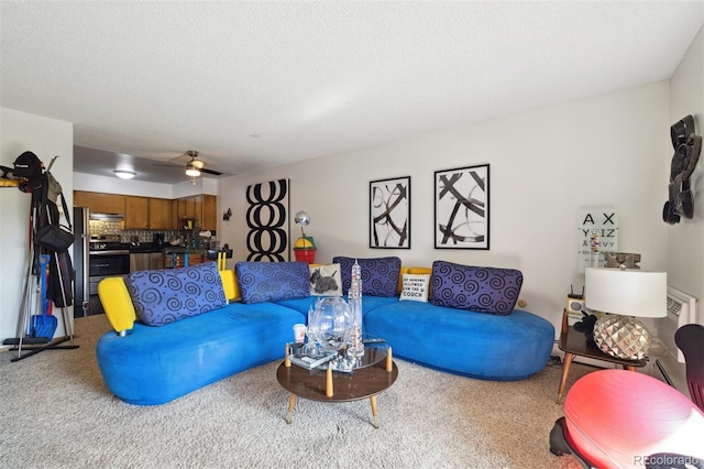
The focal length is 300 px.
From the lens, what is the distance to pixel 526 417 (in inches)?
73.9

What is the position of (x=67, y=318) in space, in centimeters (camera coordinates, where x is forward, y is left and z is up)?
(326, 305, -90)

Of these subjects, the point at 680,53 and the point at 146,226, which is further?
the point at 146,226

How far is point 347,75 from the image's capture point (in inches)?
90.4

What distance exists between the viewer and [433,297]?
3039 millimetres

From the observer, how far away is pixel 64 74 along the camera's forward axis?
7.47 feet

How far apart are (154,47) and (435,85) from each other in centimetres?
201

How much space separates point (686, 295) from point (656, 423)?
1288 millimetres

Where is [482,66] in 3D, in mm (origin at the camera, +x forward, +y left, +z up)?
(2172, -933, 1201)

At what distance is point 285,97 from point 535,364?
3000 mm

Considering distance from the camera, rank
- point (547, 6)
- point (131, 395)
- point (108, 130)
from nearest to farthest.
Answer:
1. point (547, 6)
2. point (131, 395)
3. point (108, 130)

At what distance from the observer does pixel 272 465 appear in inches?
58.5

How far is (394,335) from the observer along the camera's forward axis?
272cm

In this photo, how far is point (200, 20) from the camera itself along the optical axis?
1.70 metres

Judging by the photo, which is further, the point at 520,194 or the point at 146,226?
the point at 146,226

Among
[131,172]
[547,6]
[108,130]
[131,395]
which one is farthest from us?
[131,172]

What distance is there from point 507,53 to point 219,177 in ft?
18.4

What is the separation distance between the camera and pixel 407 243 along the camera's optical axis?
3.82 m

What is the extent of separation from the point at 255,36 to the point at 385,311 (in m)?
2.36

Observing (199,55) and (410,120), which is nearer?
(199,55)

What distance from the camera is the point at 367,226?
4184 mm

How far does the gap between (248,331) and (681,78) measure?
12.0 feet

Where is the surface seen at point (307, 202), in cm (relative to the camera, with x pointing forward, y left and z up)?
(484, 71, 52)
